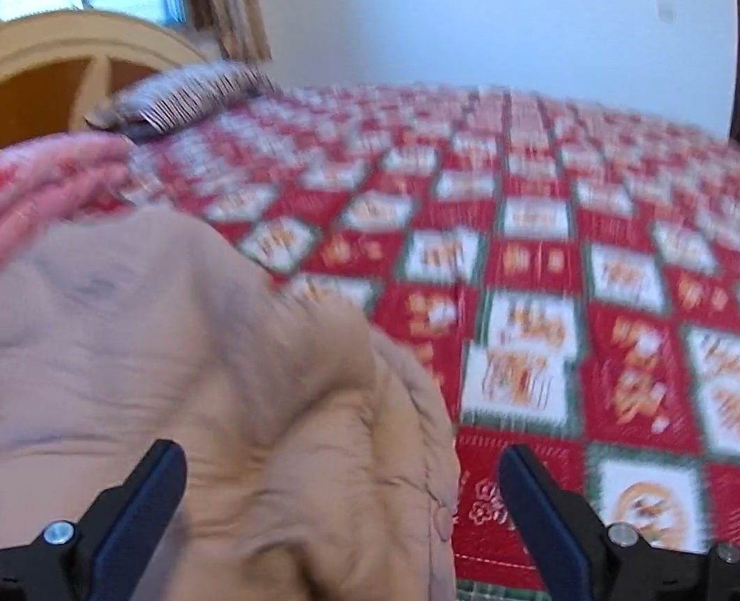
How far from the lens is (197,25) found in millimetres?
1441

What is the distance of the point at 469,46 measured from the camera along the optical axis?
144.5 cm

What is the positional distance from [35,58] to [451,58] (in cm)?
149.7

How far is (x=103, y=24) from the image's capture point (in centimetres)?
103.7

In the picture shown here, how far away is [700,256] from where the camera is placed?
0.39 meters

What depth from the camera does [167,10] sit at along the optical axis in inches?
52.94

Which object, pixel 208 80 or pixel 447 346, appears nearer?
pixel 447 346

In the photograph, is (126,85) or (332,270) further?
(126,85)

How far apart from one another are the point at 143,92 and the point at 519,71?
1.36m

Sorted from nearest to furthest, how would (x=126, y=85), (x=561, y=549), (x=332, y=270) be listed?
(x=561, y=549) < (x=332, y=270) < (x=126, y=85)

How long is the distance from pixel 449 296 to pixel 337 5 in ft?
5.24

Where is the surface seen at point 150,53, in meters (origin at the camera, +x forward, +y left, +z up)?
(1.276, 0.812, 0.966)

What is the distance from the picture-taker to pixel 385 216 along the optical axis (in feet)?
1.65

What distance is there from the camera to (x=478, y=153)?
664mm

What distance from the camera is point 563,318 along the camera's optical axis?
1.079 ft

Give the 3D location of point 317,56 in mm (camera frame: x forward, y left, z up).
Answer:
(1567, 201, 1024)

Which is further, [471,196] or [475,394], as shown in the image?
[471,196]

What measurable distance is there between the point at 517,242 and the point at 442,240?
0.264 ft

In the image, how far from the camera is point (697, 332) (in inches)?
11.73

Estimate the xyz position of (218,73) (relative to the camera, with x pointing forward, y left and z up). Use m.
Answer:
(1.205, 0.483, 0.762)

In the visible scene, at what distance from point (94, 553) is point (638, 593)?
0.10 metres

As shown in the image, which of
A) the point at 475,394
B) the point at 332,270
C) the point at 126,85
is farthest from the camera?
the point at 126,85

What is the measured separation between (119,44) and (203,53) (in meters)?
0.43
